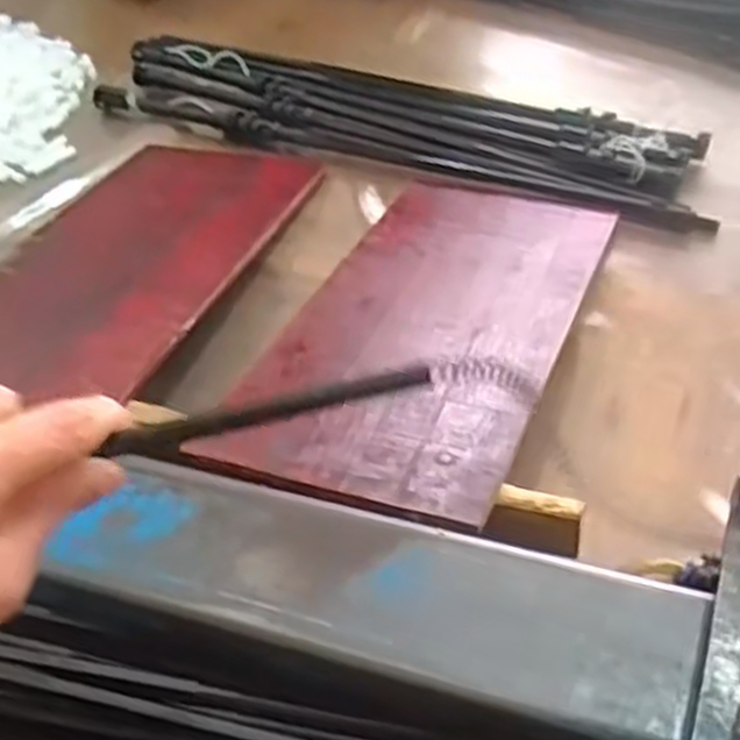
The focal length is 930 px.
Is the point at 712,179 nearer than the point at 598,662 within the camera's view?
No

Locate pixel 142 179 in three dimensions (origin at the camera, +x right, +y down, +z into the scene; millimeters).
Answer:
(-183, -152, 763)

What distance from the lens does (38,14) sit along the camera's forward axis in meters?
1.12

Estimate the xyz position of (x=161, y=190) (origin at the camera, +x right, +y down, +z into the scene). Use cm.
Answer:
(-16.5, -14.1, 74.8)

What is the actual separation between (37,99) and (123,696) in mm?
660

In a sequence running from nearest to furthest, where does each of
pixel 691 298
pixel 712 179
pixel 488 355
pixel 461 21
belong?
1. pixel 488 355
2. pixel 691 298
3. pixel 712 179
4. pixel 461 21

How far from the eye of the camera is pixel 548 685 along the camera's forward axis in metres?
0.41

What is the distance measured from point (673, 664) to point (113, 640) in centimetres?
26.6

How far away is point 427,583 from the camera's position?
419 millimetres

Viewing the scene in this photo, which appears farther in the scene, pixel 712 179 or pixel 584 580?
pixel 712 179

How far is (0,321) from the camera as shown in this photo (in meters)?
0.61

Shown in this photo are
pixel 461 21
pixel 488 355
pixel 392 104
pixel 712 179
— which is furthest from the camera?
pixel 461 21

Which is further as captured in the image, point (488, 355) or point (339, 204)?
point (339, 204)

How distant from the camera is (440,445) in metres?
0.49

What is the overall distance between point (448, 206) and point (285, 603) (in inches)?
15.91

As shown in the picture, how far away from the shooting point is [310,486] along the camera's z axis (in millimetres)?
474

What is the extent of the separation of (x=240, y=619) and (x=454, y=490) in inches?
4.90

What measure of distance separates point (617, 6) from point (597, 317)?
40.4cm

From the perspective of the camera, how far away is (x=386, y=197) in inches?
30.18

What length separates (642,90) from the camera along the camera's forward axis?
2.709 feet

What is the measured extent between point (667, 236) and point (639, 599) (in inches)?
14.72

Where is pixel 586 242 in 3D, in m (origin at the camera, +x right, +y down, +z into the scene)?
(0.154, -0.090, 0.663)

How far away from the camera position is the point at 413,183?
773 mm
